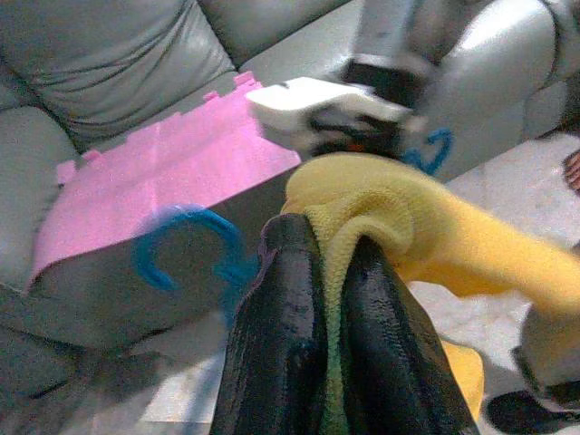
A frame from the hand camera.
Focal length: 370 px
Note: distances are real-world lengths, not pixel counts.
Question: How far is the point at [203, 25] away from the point at [17, 47]? A rough figure will do.
Answer: 0.45 m

Question: How far back from the lens is the point at [131, 79]? A rough figure will do.
Answer: 0.95 m

Question: Which is at a greater distance from the camera, the point at [53, 256] or the point at [361, 287]?
Answer: the point at [53, 256]

Question: From this vantage point, how far off is the point at [203, 25]? A rough figure will do.
Answer: 0.97 m

Question: In this picture, how far from the camera is the point at [17, 47]? A rough figure will do.
Answer: 0.87 m

